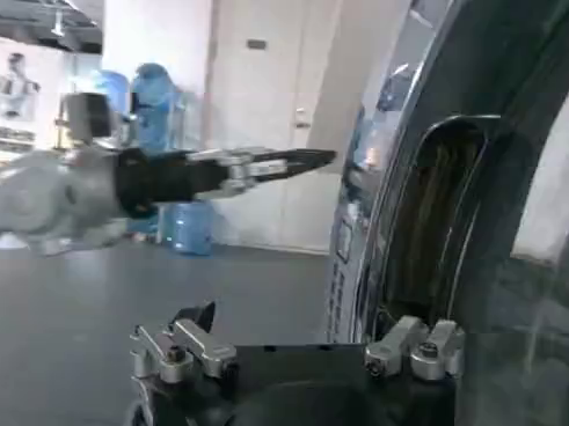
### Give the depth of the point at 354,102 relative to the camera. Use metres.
1.346 m

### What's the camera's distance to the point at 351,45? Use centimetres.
127.7 cm

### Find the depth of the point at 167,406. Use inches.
4.6 in

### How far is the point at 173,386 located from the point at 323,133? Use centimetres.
131.9 cm

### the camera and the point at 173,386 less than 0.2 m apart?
yes

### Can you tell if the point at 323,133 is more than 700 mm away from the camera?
yes

